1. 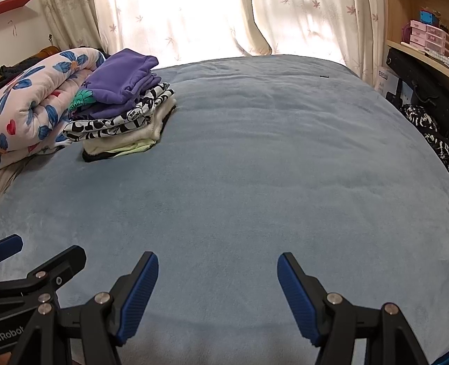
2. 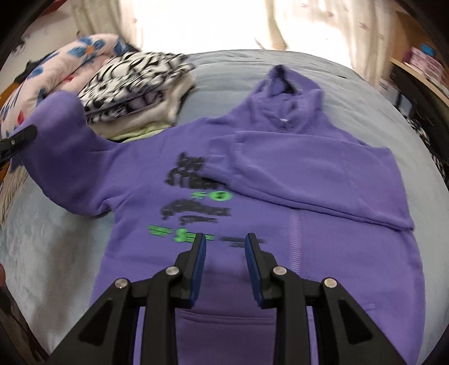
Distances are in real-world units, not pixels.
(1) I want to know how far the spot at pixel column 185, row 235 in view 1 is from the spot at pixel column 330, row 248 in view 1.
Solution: Around 233 mm
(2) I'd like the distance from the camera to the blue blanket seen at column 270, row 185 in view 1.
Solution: Around 401 mm
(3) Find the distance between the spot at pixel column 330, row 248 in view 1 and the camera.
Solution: Around 288 mm
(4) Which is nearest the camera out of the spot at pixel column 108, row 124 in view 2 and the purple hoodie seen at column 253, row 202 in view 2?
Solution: The purple hoodie seen at column 253, row 202 in view 2
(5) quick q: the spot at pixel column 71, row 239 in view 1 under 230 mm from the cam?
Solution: No
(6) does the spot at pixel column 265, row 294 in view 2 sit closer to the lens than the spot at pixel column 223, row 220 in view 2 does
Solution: Yes
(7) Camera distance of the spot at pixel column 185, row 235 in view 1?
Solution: Around 336 mm
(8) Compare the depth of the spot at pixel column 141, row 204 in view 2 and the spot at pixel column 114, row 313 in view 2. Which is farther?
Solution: The spot at pixel column 141, row 204 in view 2
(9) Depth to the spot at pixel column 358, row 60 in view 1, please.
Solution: Around 994 mm
